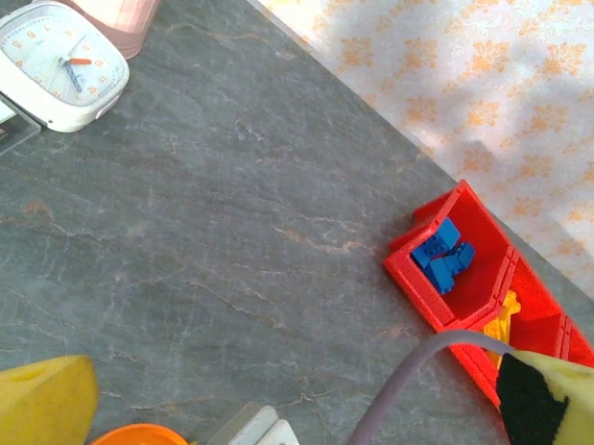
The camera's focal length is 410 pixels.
1. How far does the camera sit from point (539, 330) (centimeters)? Return JSON.
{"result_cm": 56.6}
2. Which is farther from the spot the photo was taken from, point (485, 250) or point (142, 409)? Return JSON.
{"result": "point (485, 250)"}
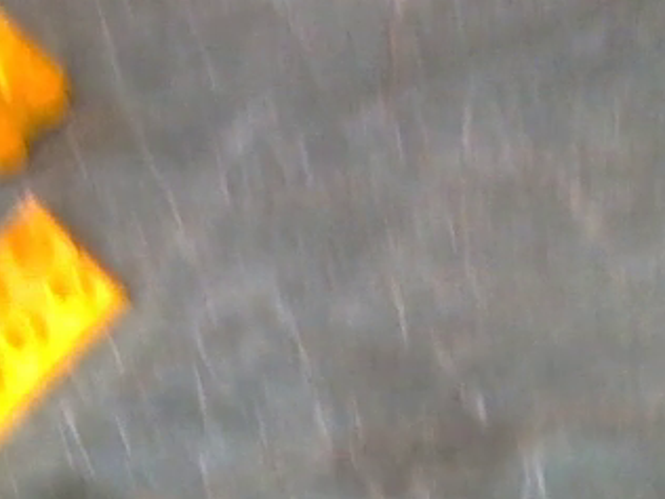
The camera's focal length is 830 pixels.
3. How far does the camera sit from point (661, 443) (centimeters)? Return JSON.
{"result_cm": 17.4}
